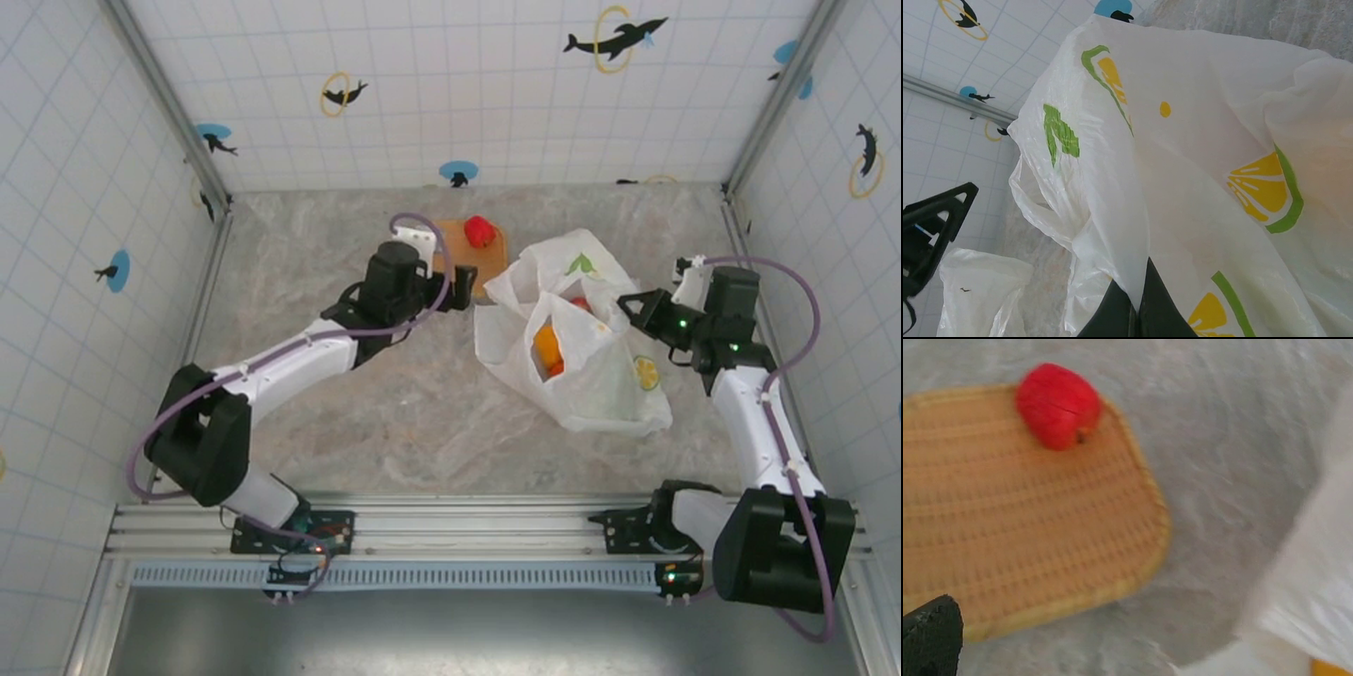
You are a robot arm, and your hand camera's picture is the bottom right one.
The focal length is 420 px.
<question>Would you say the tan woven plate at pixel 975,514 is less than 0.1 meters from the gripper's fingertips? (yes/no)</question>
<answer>no</answer>
